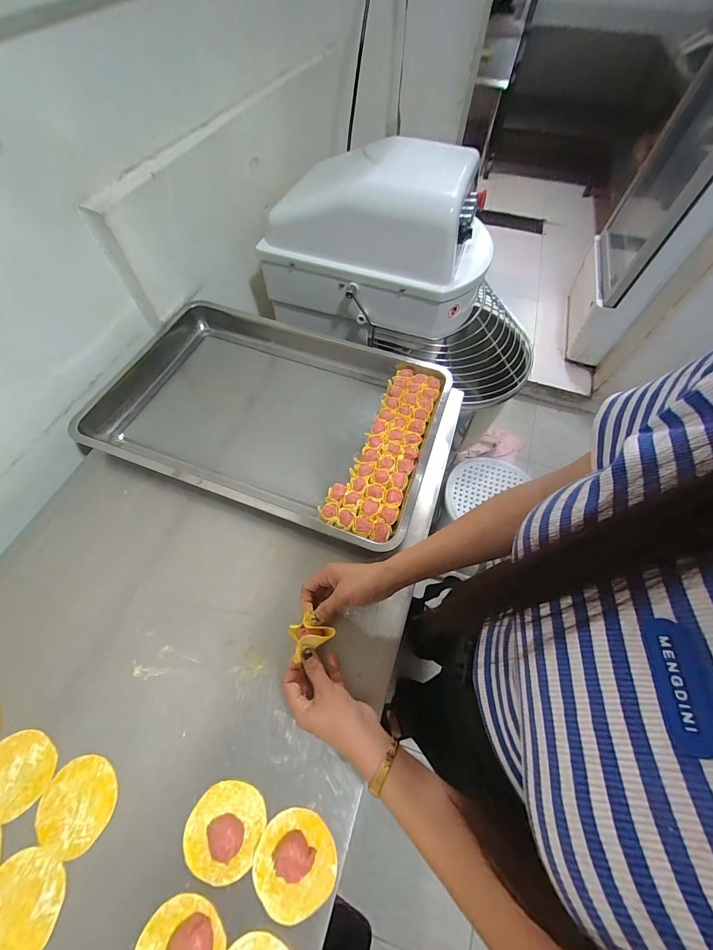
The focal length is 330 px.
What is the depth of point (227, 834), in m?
0.348
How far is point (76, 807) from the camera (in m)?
0.372
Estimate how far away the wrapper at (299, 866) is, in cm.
34.8
